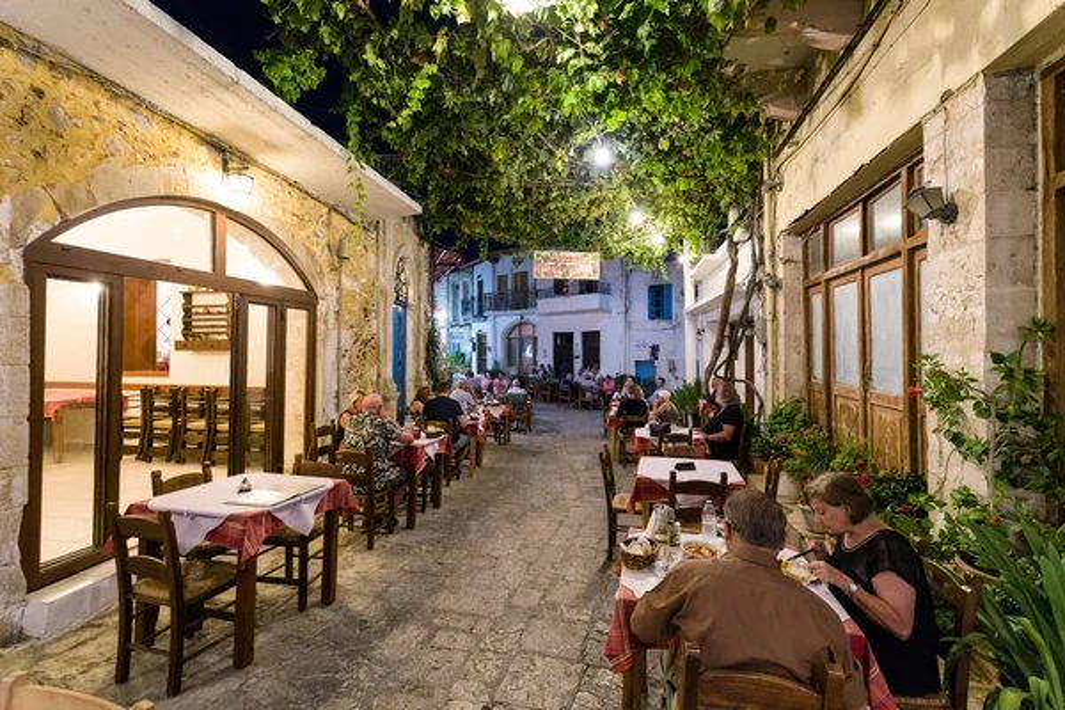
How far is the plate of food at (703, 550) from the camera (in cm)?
286.9
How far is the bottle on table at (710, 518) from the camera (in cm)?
309.8
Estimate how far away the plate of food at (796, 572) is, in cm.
259.7
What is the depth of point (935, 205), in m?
3.084
